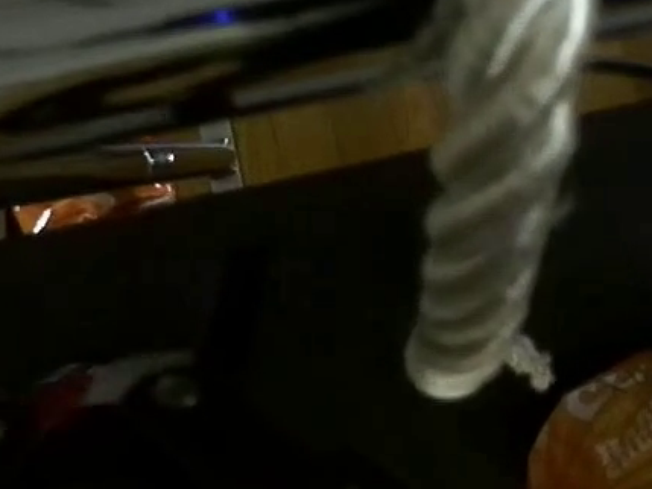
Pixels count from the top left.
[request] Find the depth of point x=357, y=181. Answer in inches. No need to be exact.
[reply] about 21 inches
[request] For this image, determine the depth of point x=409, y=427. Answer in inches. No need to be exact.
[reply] about 21 inches
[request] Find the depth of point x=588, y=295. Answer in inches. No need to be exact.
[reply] about 21 inches
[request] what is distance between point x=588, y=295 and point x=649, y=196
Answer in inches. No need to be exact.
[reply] about 2 inches
